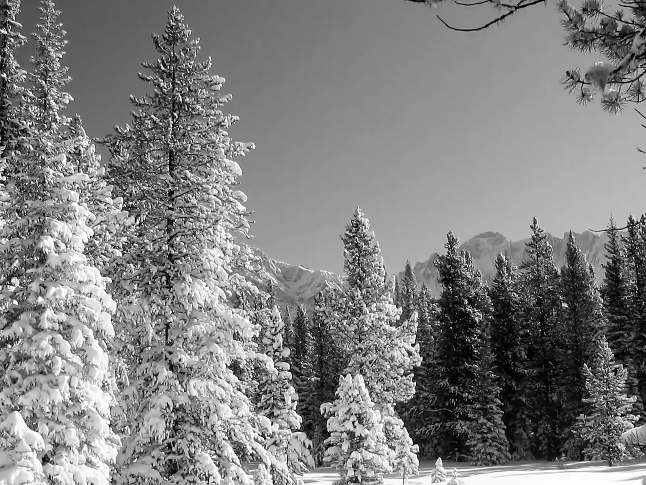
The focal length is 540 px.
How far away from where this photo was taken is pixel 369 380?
985 inches

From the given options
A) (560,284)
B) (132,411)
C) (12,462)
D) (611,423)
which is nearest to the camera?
(12,462)

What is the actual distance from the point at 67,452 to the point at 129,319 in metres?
3.72

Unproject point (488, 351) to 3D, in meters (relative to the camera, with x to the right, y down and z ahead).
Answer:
(10.88, 7.17, 34.69)

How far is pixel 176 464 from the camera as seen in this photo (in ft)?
47.2

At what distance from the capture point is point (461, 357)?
34.6 m

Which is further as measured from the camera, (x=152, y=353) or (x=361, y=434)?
(x=361, y=434)

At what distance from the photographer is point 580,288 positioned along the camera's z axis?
4012cm

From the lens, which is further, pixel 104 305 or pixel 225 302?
pixel 225 302

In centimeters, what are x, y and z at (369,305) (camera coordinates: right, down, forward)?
(231, 312, 2623)

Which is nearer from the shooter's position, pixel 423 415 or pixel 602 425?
pixel 602 425

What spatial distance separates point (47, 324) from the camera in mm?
12429

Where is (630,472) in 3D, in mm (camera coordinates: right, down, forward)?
(12948, 9695, 21899)

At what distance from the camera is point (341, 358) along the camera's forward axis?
3568cm

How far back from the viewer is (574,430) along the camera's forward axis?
30.9 metres

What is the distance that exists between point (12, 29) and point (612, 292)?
131ft

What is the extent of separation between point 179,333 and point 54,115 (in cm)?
653

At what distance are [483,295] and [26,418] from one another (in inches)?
1316

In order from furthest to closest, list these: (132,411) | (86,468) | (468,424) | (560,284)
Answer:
(560,284)
(468,424)
(132,411)
(86,468)

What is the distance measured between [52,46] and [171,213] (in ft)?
20.0

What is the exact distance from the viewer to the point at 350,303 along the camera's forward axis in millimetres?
26197

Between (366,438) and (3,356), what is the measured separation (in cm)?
1334

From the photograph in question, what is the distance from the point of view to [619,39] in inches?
123
